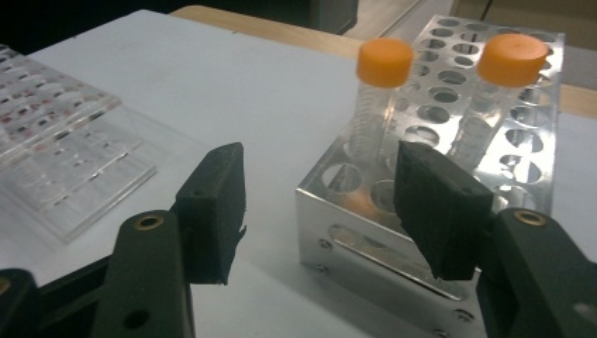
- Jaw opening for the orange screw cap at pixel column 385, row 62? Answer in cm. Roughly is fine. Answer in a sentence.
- The real-world width of the orange screw cap at pixel column 385, row 62 is close to 2 cm.
